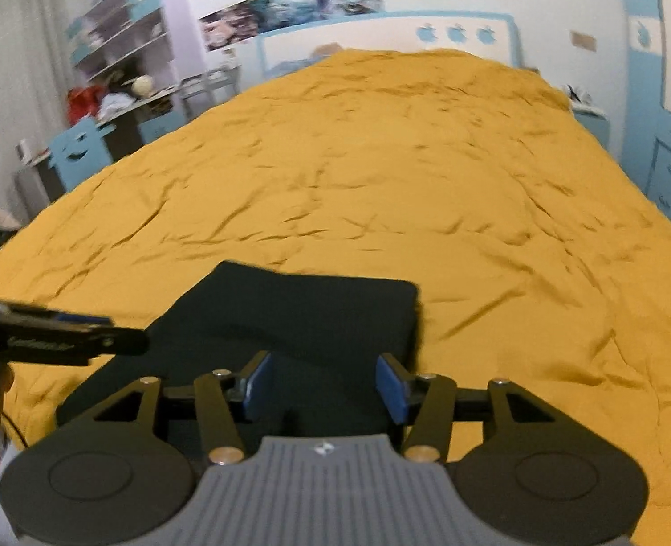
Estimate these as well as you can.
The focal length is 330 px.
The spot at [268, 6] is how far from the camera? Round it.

61 inches

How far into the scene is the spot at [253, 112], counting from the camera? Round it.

44 inches

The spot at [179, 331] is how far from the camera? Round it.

9 inches

